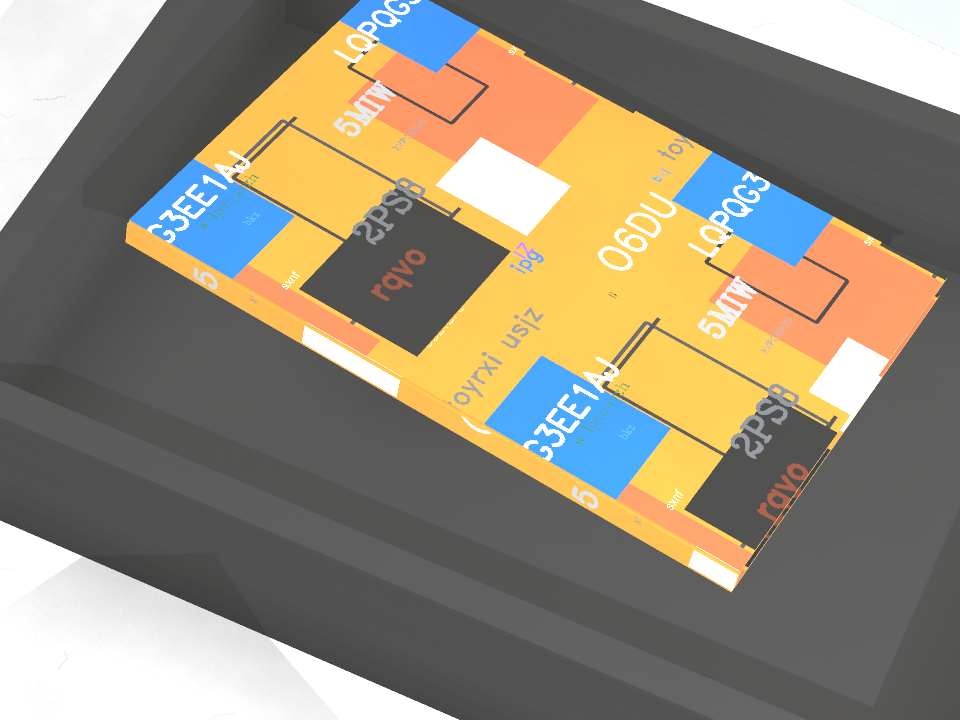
Could you work out the distance between the book at (546, 276) and point (444, 227)?
Answer: 1.6in
Guess how far the book at (546, 276) is from the lens.
Answer: 36.1in
Depth reading at point (545, 679)?
Answer: 33.8in
Tell me the distance from the viewpoint to point (444, 227).
Answer: 36.4in
Need depth of point (210, 569) from the camera.
Answer: 35.7in
What is the direct line distance between point (3, 409) and point (276, 595)?
Answer: 4.3in
Camera-to-point (3, 409) range?
Answer: 35.0in
Check: point (588, 529) nearer than 20in to camera? True or false?
Answer: false
